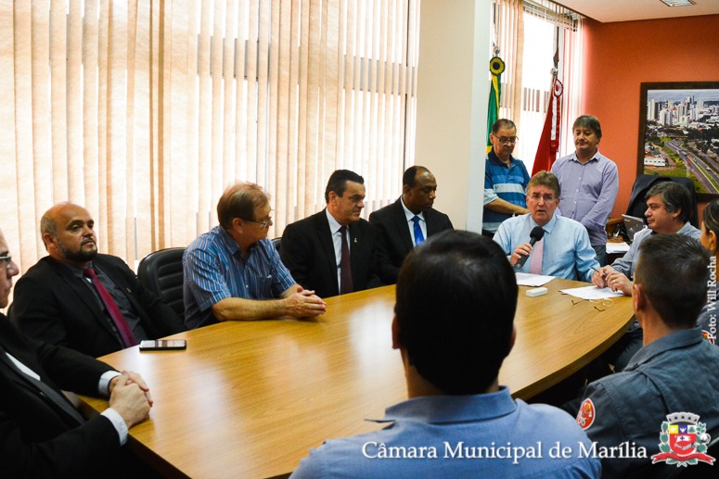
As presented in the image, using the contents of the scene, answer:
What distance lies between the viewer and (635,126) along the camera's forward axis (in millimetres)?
8195

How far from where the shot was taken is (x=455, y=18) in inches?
199

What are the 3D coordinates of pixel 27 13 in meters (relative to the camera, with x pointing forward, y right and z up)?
(3.26, -1.65, 1.13)

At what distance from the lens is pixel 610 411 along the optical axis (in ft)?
5.46

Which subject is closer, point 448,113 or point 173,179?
point 173,179

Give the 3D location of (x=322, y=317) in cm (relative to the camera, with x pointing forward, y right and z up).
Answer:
(291, -16, -35)

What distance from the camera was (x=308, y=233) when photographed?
3.81 metres

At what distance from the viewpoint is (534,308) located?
325 centimetres

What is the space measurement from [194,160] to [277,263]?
1.18m

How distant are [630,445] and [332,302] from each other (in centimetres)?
182

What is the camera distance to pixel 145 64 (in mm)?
3758

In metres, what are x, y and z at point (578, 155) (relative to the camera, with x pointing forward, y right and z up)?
(5.46, 1.82, 0.70)

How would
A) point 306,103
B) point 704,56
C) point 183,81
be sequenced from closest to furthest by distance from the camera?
point 183,81
point 306,103
point 704,56

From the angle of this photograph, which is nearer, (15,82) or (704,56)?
(15,82)

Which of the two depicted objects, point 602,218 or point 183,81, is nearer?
point 183,81

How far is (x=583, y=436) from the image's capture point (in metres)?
1.04

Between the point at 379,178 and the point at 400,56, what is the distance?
106cm

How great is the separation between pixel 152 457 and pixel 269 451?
0.28m

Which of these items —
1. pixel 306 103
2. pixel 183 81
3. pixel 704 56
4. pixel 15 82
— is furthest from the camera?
pixel 704 56

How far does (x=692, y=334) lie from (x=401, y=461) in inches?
48.0

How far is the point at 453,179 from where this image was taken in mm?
5146

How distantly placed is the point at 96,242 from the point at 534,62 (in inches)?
239

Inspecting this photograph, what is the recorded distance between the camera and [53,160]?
136 inches
